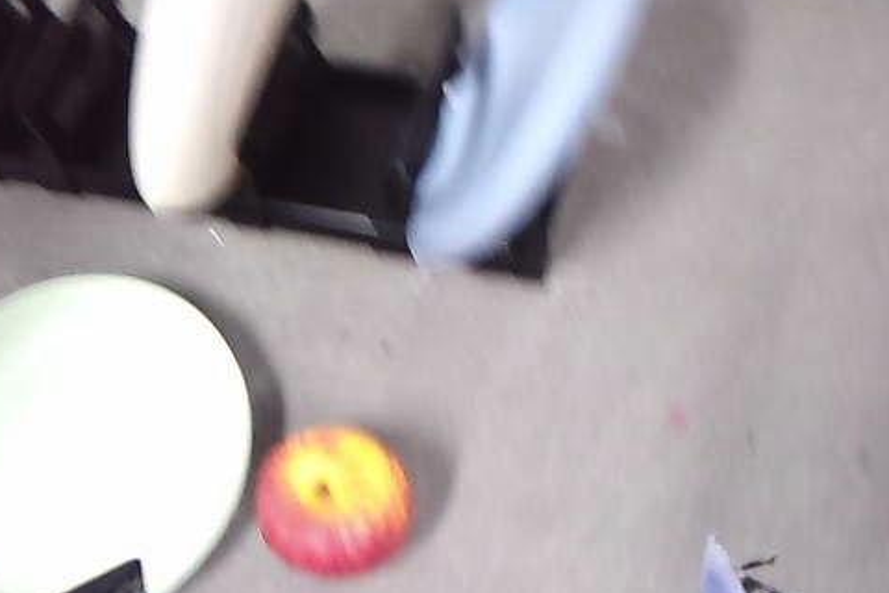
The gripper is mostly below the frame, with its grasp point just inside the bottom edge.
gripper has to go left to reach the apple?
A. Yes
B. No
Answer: A. Yes
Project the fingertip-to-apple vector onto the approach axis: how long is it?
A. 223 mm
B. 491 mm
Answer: A. 223 mm
